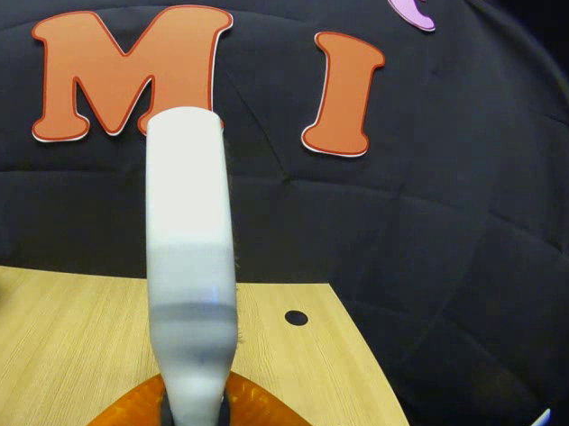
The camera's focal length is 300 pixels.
Which one is more in the foreground, the point at [107, 76] or the point at [72, 379]?
Looks like the point at [72, 379].
Range to the point at [52, 185]?
Close to 424 mm.
More than 50 mm between the camera and the point at [201, 276]?
Yes
what depth is the point at [265, 316] at
About 507 mm.
Along the viewing direction, how far away is the point at [182, 161]?
I'd say 117 mm.
How far off is the point at [52, 185] from the point at [107, 76]?
My estimate is 268 mm.
